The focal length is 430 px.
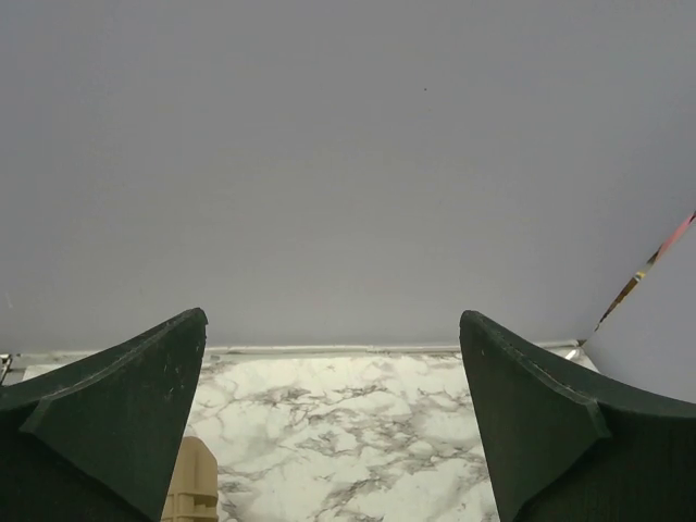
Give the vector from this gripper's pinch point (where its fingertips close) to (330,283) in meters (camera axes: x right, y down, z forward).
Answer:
(-0.030, 0.010, 0.579)

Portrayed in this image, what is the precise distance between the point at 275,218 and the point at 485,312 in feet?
1.627

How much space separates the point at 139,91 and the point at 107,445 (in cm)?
47.9

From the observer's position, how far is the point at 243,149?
0.537 metres

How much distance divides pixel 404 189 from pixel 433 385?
39.7cm

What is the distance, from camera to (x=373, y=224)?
0.665m

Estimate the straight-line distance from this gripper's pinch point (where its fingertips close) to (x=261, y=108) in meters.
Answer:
0.427

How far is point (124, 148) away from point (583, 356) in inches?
39.99

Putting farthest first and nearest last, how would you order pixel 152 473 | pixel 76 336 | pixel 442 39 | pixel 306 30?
pixel 76 336, pixel 442 39, pixel 306 30, pixel 152 473

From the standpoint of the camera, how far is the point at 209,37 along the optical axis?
44.6 cm

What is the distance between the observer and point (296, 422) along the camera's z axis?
69.2 cm

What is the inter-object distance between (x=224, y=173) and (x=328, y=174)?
0.455ft

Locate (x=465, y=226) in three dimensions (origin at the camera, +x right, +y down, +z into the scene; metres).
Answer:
(0.190, -0.066, 0.710)

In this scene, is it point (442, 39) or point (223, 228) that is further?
point (223, 228)

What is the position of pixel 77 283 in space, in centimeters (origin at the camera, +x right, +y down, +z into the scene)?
(-40.0, 2.5, 61.7)

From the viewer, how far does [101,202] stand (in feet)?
1.783

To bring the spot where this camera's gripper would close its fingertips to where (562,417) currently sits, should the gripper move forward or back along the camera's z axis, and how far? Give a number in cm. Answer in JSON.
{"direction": "back", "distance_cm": 7.1}

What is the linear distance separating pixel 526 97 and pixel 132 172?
52.5 cm

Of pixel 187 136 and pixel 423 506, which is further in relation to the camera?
pixel 423 506

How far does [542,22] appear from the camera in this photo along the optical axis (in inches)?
20.11

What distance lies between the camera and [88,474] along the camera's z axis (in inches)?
3.24

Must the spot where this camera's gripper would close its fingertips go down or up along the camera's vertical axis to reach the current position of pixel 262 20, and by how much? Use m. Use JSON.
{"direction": "up", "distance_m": 0.278}

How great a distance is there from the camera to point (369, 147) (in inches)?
22.61

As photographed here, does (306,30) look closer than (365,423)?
Yes

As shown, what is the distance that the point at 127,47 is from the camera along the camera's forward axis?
436 mm

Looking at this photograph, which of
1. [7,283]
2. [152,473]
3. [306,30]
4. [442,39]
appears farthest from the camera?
[7,283]

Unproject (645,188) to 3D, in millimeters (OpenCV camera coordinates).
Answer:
(521, -138, 748)
